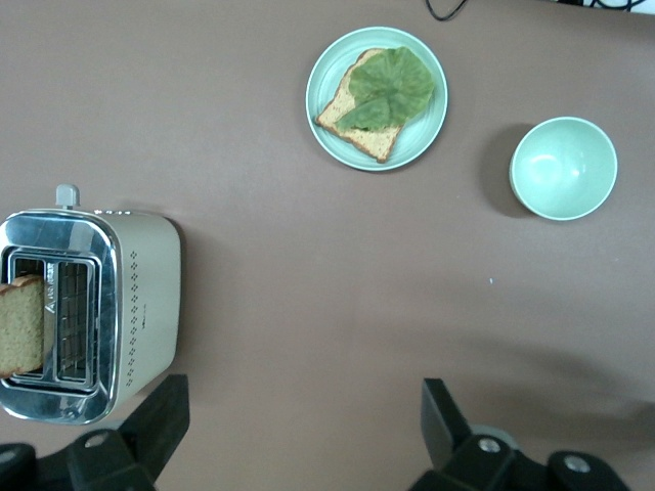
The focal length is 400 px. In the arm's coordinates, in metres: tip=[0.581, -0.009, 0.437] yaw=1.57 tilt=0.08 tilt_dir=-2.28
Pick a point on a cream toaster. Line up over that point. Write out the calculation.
Cream toaster: at (143, 307)
Going straight down, the gripper lands at: (343, 281)
Offset right in the picture ≈ -0.253 m
Offset up in the picture ≈ -0.018 m
Picture right, in the arm's axes = (cos(yaw), sin(yaw)) = (cos(1.57), sin(1.57)) = (0.001, 1.000)
Picture up, in the arm's axes = (-sin(yaw), cos(yaw)) = (-1.000, 0.001)
Move = offset right * picture right + offset up * picture up = -0.253 * (0.001, 1.000) + (-0.018) * (-1.000, 0.001) = (0.018, -0.253) m
Target = tip + move = (0.581, -0.009) + (0.018, -0.253) = (0.599, -0.262) m
Length of the move = sqrt(0.018^2 + (-0.253)^2) = 0.254 m
Lined up to begin with (within 0.02 m)? 0.254 >= 0.02, so no
